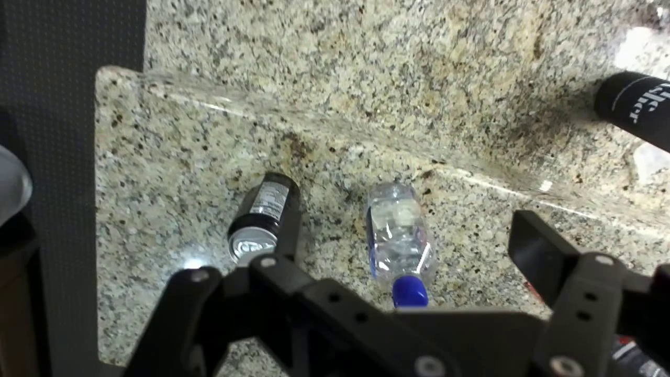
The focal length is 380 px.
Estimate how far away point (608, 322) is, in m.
0.08
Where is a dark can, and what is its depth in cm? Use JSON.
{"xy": [268, 219], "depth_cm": 38.2}
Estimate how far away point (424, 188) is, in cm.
48.2
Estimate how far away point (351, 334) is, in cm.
8.0
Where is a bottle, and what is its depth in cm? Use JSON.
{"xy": [399, 237], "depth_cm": 38.4}
